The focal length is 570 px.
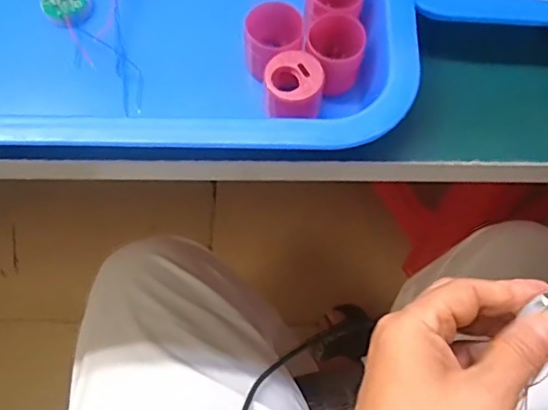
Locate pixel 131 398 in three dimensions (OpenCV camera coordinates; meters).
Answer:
(-0.119, 0.161, 0.470)

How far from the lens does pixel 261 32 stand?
0.286 m

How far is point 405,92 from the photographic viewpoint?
0.273 m

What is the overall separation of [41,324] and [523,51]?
97.6 cm

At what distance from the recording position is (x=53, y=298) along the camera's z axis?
1065mm

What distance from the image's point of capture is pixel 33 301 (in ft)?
3.481

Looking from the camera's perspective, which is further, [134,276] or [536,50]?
[134,276]

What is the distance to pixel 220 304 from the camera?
0.542 m

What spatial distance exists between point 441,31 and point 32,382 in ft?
3.201

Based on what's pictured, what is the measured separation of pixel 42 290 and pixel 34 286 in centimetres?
1.8

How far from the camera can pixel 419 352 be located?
239 millimetres

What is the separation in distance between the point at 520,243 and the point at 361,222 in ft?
1.480

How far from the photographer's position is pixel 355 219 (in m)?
1.037

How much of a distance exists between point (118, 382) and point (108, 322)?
0.061 metres

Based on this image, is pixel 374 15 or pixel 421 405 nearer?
pixel 421 405

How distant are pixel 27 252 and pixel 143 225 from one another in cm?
22.4

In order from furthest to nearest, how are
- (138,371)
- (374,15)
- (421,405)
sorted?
(138,371) > (374,15) > (421,405)

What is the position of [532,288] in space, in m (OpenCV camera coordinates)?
(0.123, 0.040, 0.273)

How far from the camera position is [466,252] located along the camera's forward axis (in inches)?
23.83

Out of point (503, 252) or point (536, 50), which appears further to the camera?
point (503, 252)

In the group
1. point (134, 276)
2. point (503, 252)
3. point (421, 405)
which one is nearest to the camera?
point (421, 405)

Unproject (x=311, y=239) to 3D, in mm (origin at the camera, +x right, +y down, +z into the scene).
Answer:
(71, 66, 1077)

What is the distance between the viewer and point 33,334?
3.430ft
